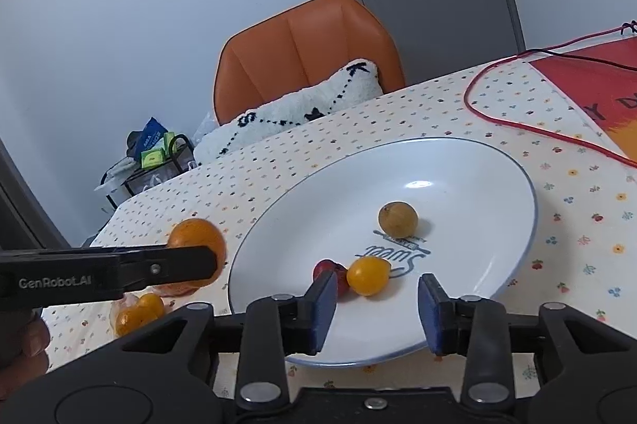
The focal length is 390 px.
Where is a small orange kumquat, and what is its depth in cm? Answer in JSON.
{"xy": [367, 275], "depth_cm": 23.4}
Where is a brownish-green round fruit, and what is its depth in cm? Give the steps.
Pixel: (397, 219)
Edge pixels: (377, 220), (418, 220)
Size in the image = 418 - 377 = 41 px
Physical size ≈ 2.9 cm
Distance from the camera = focal length * physical size / size in the image = 390 * 2.9 / 41 = 27.6 cm
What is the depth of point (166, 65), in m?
1.829
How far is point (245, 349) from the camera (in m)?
0.068
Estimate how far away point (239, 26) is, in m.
1.763
